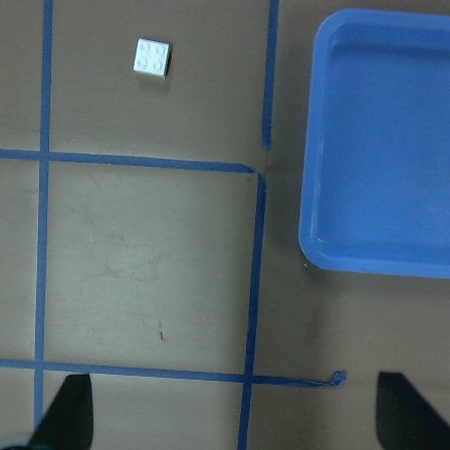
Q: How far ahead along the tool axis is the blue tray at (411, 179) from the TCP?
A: 35.1 cm
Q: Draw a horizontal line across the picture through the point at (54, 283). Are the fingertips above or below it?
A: below
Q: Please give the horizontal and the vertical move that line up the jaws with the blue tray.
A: 21.6 cm to the right, 5.5 cm up
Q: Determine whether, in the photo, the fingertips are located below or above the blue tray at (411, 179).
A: below
